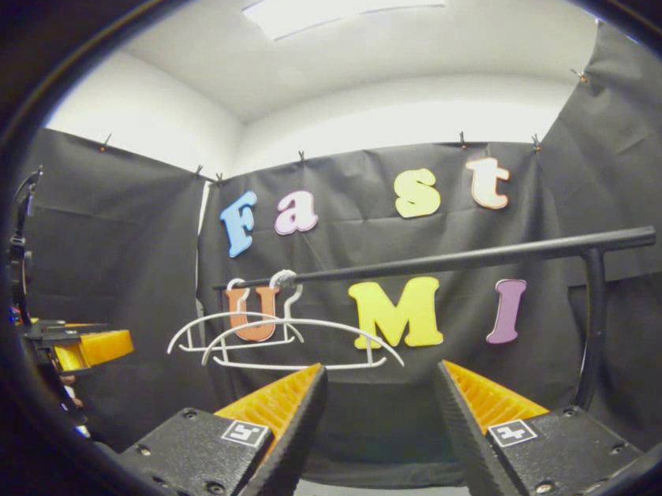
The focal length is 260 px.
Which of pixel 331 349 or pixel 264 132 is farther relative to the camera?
pixel 264 132

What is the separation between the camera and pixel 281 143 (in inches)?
47.20

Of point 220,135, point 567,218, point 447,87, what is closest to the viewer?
point 567,218

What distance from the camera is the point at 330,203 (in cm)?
89.7

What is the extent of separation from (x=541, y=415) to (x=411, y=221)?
810 millimetres

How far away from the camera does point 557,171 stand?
574 mm

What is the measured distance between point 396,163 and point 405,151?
0.064m

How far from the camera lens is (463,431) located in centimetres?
7.0

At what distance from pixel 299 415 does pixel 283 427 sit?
0.013 m

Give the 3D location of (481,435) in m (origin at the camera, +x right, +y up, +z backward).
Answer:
(0.052, -0.080, -0.057)

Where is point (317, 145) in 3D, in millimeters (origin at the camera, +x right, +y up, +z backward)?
(-82, 547, -1115)

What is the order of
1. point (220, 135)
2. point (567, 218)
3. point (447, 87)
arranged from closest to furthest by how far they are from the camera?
point (567, 218) < point (447, 87) < point (220, 135)

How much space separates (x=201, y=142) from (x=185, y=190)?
1.083ft

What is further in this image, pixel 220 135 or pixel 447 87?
pixel 220 135

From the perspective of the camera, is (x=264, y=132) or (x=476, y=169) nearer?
(x=476, y=169)

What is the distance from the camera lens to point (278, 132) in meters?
1.218

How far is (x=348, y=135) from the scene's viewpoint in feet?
3.480

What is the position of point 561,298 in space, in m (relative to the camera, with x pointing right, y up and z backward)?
(0.819, -0.194, -0.619)

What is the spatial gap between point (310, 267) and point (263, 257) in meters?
0.197

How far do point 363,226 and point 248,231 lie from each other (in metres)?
0.463

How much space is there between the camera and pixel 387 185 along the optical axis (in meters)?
0.839

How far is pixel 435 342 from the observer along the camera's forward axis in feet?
2.562

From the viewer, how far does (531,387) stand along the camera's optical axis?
607 millimetres
